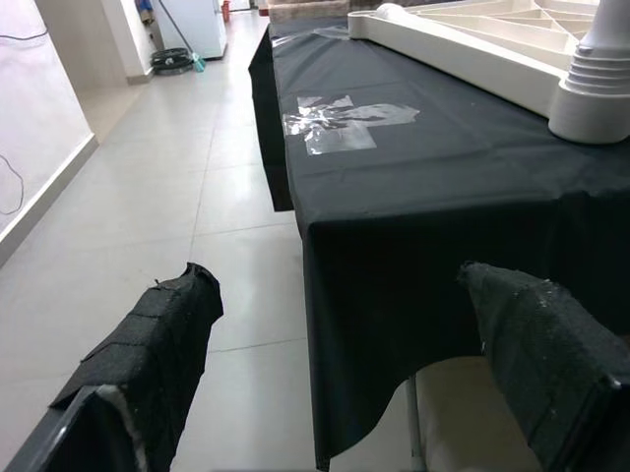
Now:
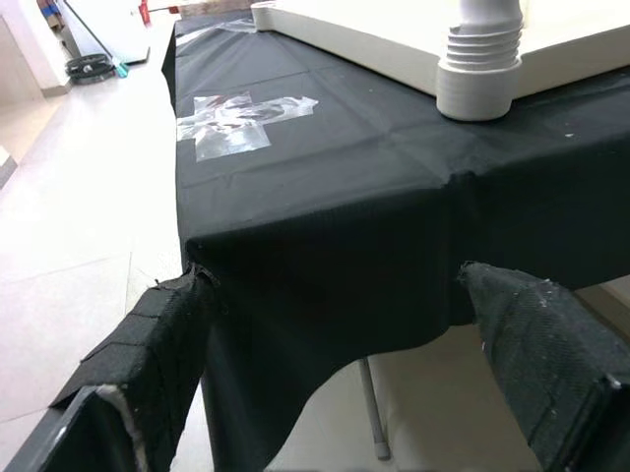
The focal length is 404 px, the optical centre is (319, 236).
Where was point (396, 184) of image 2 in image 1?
[508, 196]
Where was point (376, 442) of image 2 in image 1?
[413, 455]
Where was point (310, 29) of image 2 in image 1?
[408, 41]
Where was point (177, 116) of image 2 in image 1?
[281, 112]
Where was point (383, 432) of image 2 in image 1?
[421, 447]
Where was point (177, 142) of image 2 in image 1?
[286, 136]
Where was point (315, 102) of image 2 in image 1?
[416, 112]
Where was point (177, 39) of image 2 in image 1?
[273, 41]
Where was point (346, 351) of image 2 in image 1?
[436, 350]
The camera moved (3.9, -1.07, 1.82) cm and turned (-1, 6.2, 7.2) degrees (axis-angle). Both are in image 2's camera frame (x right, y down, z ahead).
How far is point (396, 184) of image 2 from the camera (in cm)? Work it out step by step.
Match in image 1: (508, 196)
Lens distortion: small
Without the rotation = (508, 196) rotated by (1, -6.2, -7.2) degrees = (451, 171)
Disparity in x = 451 - 396 = 55 px
Pixels from centre = 451 - 319 = 132 px
Depth = (focal length × move right - pixels from centre × move ahead) / disparity = (404 × 3.9 - 132 × 1.82) / 55 = (1575.6 - 240.24) / 55 = 1335.36 / 55 = 24.3 cm
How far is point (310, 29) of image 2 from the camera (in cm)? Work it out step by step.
Match in image 1: (408, 41)
Lens distortion: small
Without the rotation = (408, 41) rotated by (1, -6.2, -7.2) degrees = (339, 28)
Disparity in x = 339 - 310 = 29 px
Pixels from centre = 339 - 319 = 20 px
Depth = (focal length × move right - pixels from centre × move ahead) / disparity = (404 × 3.9 - 20 × 1.82) / 29 = (1575.6 - 36.4) / 29 = 1539.2 / 29 = 53.1 cm
